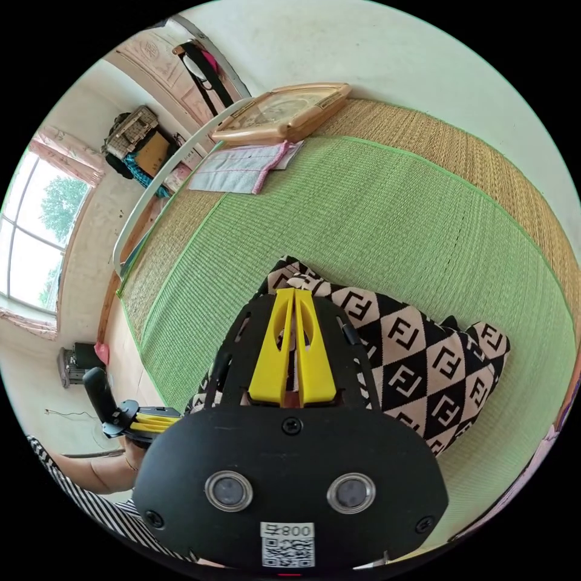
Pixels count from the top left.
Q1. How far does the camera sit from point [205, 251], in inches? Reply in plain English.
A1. The range from the camera to point [205, 251] is 12.0 inches.

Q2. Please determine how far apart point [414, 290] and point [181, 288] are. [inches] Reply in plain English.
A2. Straight-line distance, point [414, 290] to point [181, 288]: 15.9 inches.

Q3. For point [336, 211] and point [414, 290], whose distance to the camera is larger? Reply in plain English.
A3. Between point [336, 211] and point [414, 290], the one lying at greater depth is point [336, 211].

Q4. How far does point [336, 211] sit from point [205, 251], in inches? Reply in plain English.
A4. The estimated distance from point [336, 211] to point [205, 251] is 10.0 inches.

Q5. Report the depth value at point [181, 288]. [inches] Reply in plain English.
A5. In camera coordinates, point [181, 288] has a depth of 12.2 inches.

